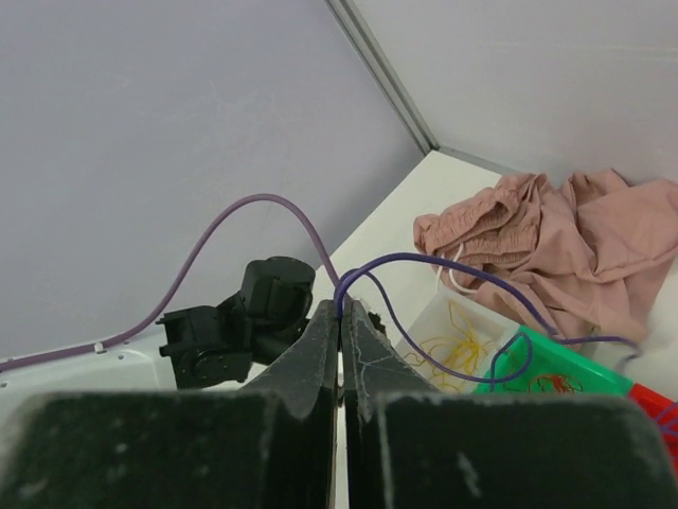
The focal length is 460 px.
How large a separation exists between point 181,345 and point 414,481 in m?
0.435

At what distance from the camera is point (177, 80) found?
0.681 metres

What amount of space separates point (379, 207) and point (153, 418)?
863 millimetres

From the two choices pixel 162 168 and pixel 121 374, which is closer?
pixel 121 374

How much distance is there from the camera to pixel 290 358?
0.310 feet

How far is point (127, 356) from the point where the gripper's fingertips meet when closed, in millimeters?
345

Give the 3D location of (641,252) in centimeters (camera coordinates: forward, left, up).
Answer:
(51.1, -34.3, 0.2)

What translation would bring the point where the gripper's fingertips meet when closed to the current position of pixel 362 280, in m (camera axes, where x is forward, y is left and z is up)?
(0.645, -0.041, -0.028)

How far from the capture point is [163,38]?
2.137 ft

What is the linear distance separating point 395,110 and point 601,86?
1.446ft

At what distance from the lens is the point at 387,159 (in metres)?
0.914

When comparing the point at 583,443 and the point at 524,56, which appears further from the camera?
the point at 524,56

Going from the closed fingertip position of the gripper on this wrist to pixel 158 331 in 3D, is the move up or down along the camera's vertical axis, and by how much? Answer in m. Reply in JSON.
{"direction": "down", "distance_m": 0.058}

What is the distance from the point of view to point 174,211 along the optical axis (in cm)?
75.7

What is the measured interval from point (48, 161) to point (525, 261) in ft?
2.181

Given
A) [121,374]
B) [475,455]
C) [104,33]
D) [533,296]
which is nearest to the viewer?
[475,455]

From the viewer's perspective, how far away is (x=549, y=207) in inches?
22.65

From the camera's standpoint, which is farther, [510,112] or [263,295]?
[510,112]

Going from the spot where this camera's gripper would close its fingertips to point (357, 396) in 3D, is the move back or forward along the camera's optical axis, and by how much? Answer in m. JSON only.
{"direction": "back", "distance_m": 0.076}

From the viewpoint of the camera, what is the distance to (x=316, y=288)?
85.0 cm

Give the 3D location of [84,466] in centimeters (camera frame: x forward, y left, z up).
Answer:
(3.1, 1.8, -1.5)

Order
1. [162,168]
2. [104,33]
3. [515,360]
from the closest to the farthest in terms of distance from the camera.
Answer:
[515,360] < [104,33] < [162,168]

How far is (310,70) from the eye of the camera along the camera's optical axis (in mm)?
769

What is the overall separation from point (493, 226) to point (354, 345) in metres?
0.542

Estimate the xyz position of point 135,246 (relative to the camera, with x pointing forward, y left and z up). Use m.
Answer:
(0.750, 0.333, 0.013)

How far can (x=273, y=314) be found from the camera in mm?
447

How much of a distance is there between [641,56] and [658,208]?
0.182m
